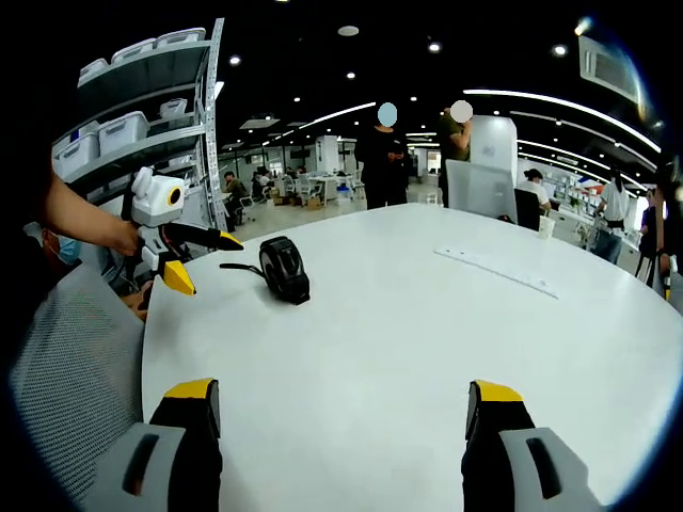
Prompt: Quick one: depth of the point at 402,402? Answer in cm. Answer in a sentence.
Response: From where the picture was taken, the point at 402,402 is about 16.9 centimetres away.

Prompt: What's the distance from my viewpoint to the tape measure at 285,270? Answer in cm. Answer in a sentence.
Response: Seen from the camera, the tape measure at 285,270 lies at a depth of 30.9 centimetres.

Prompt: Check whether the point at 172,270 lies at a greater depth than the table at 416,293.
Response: no

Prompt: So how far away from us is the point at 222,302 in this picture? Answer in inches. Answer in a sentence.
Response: The camera sees the point at 222,302 at a depth of 13.2 inches.

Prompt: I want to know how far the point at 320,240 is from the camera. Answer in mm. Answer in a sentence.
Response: The depth of the point at 320,240 is 569 millimetres.

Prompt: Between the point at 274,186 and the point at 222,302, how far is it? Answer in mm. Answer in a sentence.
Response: The point at 222,302 and the point at 274,186 are 5628 millimetres apart.

